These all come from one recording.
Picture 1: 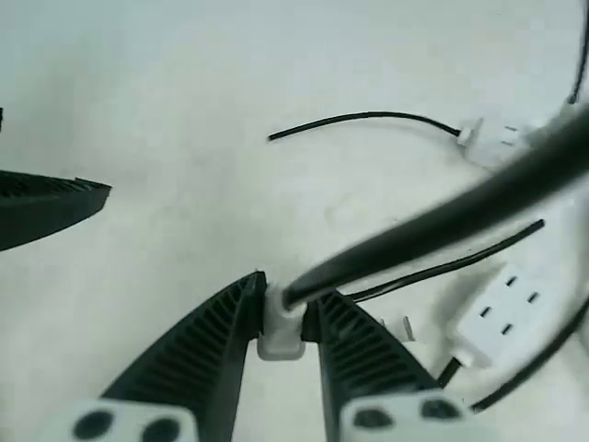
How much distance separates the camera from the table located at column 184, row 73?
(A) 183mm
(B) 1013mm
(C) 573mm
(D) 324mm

(D)

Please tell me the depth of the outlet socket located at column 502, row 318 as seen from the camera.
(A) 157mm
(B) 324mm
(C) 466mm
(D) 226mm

(D)

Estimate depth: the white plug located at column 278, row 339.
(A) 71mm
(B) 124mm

(B)

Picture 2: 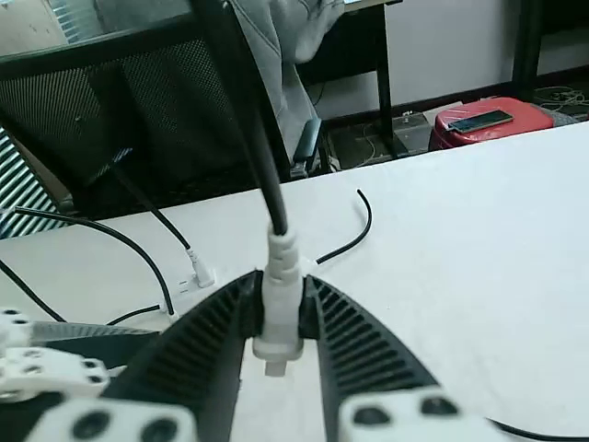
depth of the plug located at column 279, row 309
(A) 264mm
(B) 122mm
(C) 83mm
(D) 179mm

(B)

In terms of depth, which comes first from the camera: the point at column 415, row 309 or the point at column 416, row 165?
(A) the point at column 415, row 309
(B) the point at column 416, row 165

(A)

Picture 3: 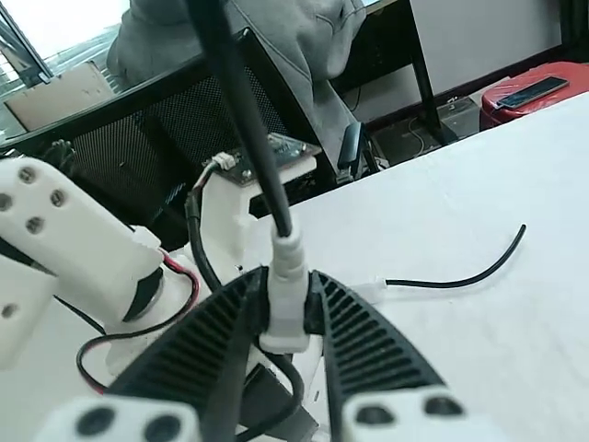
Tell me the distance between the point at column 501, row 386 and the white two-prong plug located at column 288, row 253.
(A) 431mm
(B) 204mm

(B)

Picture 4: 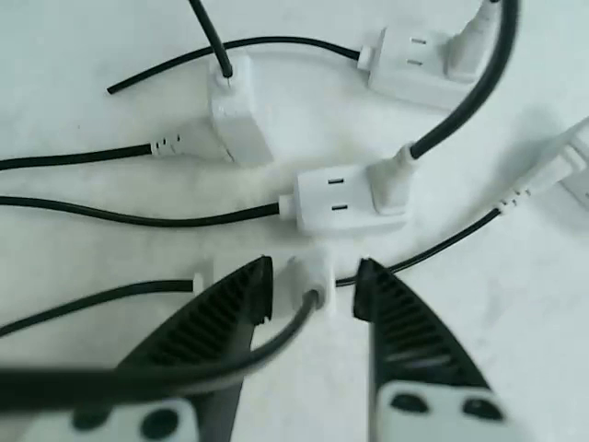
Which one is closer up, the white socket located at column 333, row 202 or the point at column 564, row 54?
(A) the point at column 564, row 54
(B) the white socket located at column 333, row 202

(B)

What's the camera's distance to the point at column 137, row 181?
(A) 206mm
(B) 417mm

(A)

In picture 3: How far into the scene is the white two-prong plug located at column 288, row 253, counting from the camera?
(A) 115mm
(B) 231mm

(A)

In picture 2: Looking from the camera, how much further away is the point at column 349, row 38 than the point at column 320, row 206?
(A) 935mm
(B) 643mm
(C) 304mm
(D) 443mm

(A)

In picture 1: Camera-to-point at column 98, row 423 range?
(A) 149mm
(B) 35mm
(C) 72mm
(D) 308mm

(C)

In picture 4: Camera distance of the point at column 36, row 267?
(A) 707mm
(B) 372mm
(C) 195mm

(C)

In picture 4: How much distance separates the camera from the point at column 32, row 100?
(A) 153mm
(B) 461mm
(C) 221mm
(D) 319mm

(C)

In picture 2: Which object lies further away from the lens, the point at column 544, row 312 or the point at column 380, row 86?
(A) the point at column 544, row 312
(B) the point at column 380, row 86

(B)

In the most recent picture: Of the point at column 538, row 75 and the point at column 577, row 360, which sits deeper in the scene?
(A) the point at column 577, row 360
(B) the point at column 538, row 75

(B)

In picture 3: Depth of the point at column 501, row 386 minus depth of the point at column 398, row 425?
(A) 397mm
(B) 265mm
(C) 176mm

(C)

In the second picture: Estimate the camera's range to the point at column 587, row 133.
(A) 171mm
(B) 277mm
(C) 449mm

(C)

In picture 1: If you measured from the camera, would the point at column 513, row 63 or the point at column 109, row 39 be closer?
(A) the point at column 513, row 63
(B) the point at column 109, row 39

(A)

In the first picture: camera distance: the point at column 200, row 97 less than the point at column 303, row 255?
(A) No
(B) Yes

(A)

